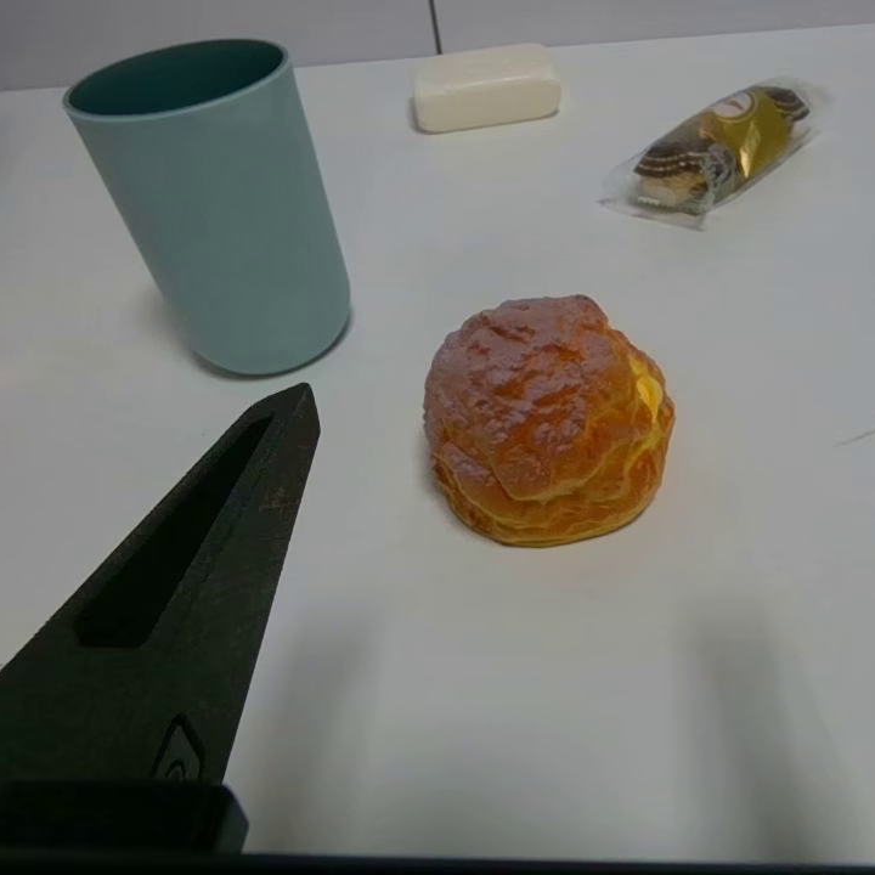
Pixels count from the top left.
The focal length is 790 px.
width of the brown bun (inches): 2.8
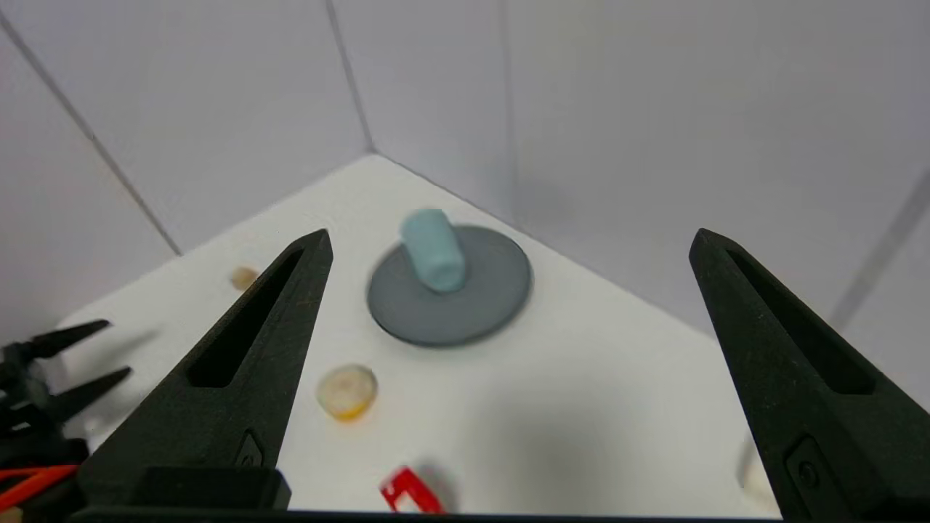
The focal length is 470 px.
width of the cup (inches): 2.7
